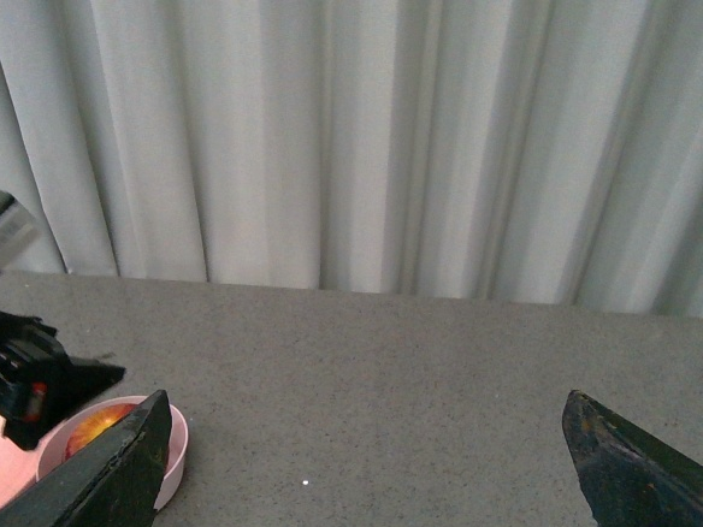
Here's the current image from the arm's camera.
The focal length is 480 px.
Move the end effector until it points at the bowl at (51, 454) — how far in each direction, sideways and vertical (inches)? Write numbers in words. Nine inches to the left, ten inches down.
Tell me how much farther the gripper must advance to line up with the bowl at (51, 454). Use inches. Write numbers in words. Eight inches.
